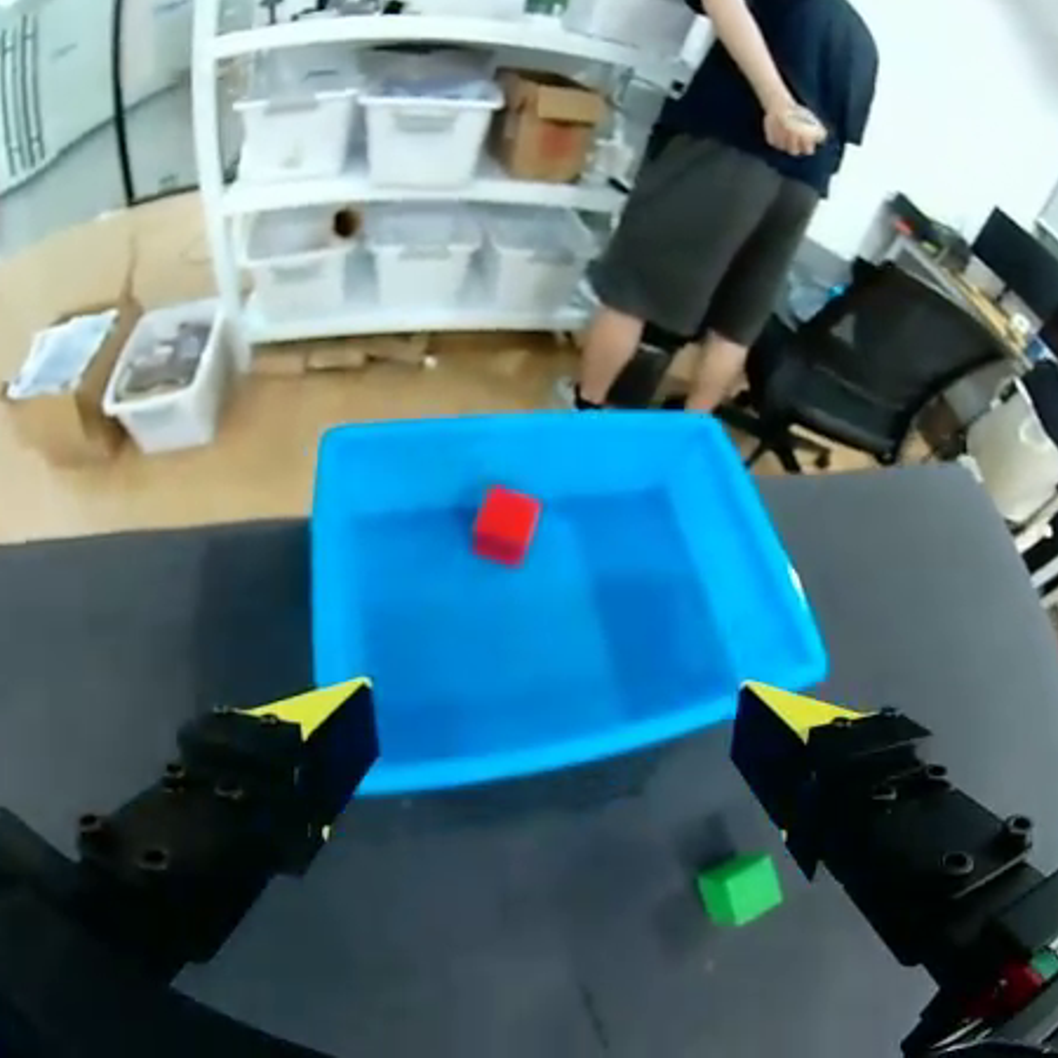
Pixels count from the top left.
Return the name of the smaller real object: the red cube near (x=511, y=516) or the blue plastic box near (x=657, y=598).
the red cube
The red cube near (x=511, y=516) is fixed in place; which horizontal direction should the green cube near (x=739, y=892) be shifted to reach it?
left
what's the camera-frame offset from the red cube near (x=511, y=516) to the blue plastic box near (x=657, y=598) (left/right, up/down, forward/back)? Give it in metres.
right by 0.085 m / down by 0.050 m / forward by 0.028 m
